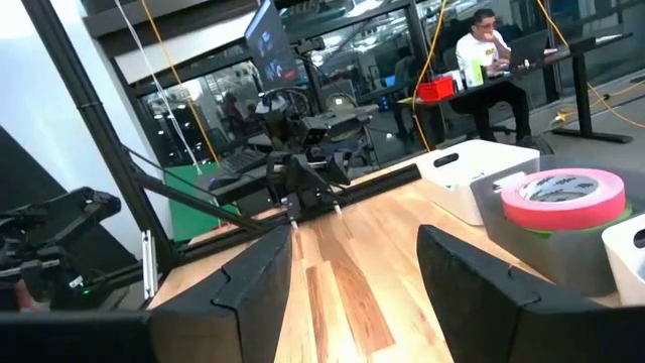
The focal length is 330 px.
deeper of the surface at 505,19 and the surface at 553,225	the surface at 505,19
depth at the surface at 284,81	1.40 m
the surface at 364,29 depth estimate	3.73 m
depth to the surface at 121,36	3.24 m
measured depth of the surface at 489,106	3.03 m
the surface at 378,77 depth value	3.87 m
